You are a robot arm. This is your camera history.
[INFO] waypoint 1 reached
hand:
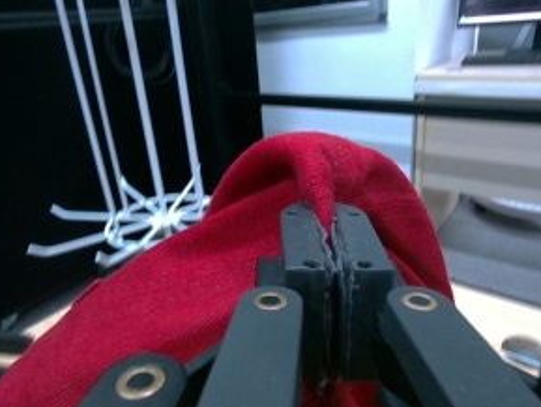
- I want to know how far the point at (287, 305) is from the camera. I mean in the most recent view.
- 0.07 m
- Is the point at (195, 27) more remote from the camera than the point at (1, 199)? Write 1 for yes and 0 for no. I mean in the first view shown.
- 1
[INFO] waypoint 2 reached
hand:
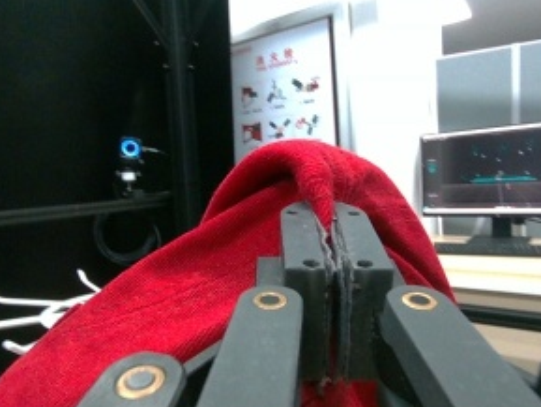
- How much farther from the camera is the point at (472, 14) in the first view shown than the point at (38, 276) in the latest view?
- 0.25 m
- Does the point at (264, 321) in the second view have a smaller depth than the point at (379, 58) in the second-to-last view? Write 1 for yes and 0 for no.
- 1
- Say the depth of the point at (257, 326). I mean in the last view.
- 0.07 m
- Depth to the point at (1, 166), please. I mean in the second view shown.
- 1.18 m
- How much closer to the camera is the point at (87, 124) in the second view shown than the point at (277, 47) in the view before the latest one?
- 0.36 m
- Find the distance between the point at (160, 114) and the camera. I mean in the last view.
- 1.62 m
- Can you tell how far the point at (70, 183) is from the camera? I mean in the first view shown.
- 1.37 m
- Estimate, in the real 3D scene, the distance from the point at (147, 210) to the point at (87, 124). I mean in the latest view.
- 0.38 m
